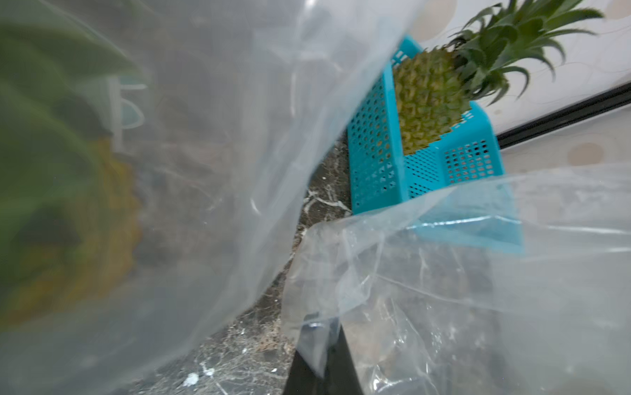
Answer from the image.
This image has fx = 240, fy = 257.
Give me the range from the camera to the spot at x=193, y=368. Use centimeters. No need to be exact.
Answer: The camera is 18 cm from the spot at x=193, y=368.
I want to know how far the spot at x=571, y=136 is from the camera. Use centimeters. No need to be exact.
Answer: That's 55 cm.
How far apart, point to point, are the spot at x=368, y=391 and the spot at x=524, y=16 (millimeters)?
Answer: Around 329 mm, point to point.
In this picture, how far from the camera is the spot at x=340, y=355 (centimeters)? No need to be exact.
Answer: It's roughly 7 cm from the lens.
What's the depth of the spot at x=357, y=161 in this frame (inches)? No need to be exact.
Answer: I'd estimate 12 in.
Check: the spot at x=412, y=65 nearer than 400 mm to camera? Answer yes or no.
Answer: Yes.
